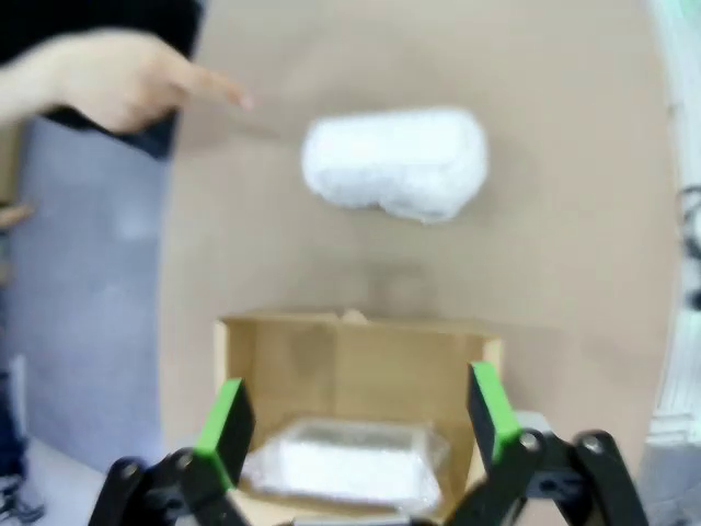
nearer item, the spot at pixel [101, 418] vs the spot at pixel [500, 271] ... The spot at pixel [500, 271].
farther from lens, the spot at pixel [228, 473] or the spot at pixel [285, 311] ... The spot at pixel [285, 311].
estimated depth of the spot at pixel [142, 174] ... 1503 mm.
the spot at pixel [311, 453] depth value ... 334 mm.
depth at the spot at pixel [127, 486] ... 82 mm.
